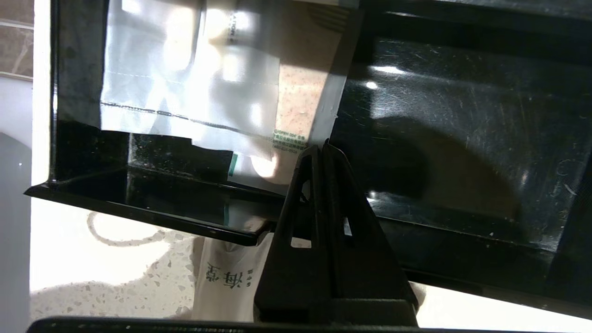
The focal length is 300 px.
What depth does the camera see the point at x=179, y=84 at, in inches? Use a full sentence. From the viewpoint of this photo, the point at x=179, y=84 is 5.3 in away.
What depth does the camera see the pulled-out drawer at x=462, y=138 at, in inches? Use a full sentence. From the viewpoint of this photo, the pulled-out drawer at x=462, y=138 is 5.2 in away.
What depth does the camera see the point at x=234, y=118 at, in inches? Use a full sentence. From the viewpoint of this photo, the point at x=234, y=118 is 5.4 in away.
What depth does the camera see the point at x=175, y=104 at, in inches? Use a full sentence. From the viewpoint of this photo, the point at x=175, y=104 is 5.4 in away.
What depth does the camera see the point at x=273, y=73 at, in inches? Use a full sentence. From the viewpoint of this photo, the point at x=273, y=73 is 5.2 in away.
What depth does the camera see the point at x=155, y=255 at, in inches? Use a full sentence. From the viewpoint of this photo, the point at x=155, y=255 is 6.8 in away.
